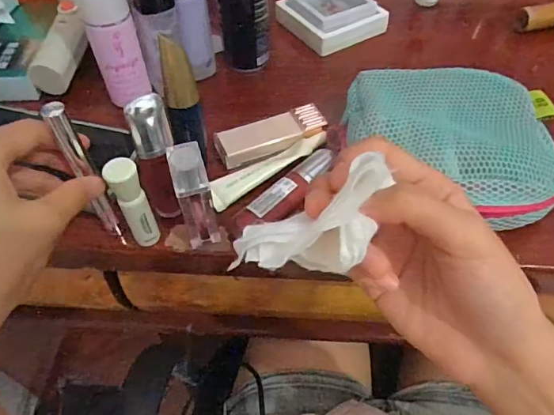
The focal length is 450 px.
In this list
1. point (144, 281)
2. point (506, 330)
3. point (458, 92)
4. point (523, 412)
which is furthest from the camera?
point (144, 281)

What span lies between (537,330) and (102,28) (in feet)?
1.163

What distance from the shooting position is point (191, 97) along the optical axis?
0.296m

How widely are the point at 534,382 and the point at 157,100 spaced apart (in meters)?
0.242

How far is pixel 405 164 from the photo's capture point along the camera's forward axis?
0.214m

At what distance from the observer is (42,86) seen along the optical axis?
0.404m

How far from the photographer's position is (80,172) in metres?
0.273

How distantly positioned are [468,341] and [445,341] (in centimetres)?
1.1

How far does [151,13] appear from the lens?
1.185 feet

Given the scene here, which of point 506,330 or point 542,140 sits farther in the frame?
point 542,140

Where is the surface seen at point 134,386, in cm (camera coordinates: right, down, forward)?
(-12.8, 16.1, 41.0)

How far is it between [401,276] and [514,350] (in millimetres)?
58

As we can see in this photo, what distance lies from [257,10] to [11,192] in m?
0.273

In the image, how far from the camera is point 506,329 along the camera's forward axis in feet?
0.641

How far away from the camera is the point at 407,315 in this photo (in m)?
0.224

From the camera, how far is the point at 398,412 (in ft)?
1.496

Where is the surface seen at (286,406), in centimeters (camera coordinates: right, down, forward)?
(0.9, 19.8, 45.0)

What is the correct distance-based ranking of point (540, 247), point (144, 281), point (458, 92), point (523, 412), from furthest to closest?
point (540, 247), point (144, 281), point (458, 92), point (523, 412)

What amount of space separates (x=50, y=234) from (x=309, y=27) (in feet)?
1.115

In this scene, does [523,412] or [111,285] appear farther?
[111,285]

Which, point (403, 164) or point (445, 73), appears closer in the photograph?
point (403, 164)

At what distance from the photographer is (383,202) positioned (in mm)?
196

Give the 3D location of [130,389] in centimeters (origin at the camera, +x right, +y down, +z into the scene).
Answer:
(-13.0, 16.2, 40.6)
